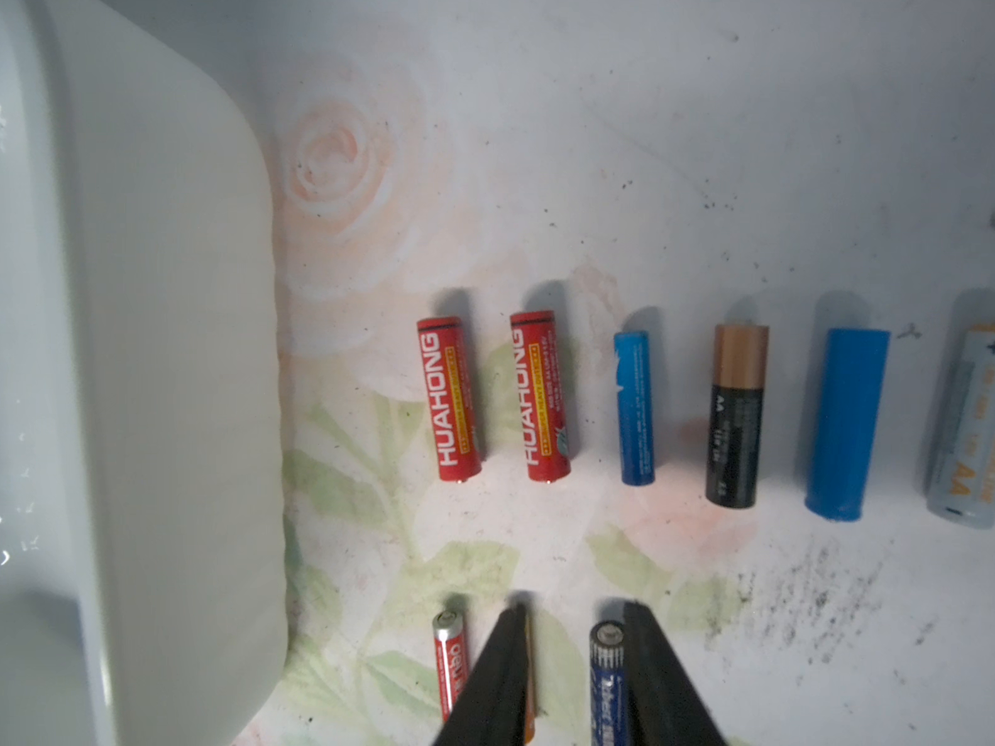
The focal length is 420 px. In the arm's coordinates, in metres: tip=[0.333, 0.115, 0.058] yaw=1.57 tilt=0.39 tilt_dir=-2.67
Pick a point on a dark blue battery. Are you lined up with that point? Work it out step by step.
Dark blue battery: pixel (632, 351)
Where the gripper would land: (588, 525)
Error right in the image ≈ 0.013 m
Error up in the image ≈ 0.054 m
Image right, in the arm's axes = (cos(yaw), sin(yaw)) = (cos(1.57), sin(1.57)) = (0.001, 1.000)
Image up, in the arm's axes = (-sin(yaw), cos(yaw)) = (-1.000, 0.001)
Move = error right × image right + error up × image up = 0.013 × (0.001, 1.000) + 0.054 × (-1.000, 0.001) = (-0.054, 0.013) m
New position = tip + move = (0.333, 0.115) + (-0.054, 0.013) = (0.279, 0.128) m
Distance to move = √((-0.054)² + 0.013²) = 0.056 m
Lined up (within 0.02 m)? 0.056 ≥ 0.02, so no
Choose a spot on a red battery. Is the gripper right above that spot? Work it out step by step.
Red battery: pixel (443, 351)
Where the gripper would land: (588, 525)
Error right in the image ≈ -0.043 m
Error up in the image ≈ 0.053 m
Image right, in the arm's axes = (cos(yaw), sin(yaw)) = (cos(1.57), sin(1.57)) = (0.001, 1.000)
Image up, in the arm's axes = (-sin(yaw), cos(yaw)) = (-1.000, 0.001)
Move = error right × image right + error up × image up = -0.043 × (0.001, 1.000) + 0.053 × (-1.000, 0.001) = (-0.053, -0.043) m
New position = tip + move = (0.333, 0.115) + (-0.053, -0.043) = (0.280, 0.072) m
Distance to move = √((-0.053)² + (-0.043)²) = 0.068 m
Lined up (within 0.02 m)? 0.068 ≥ 0.02, so no
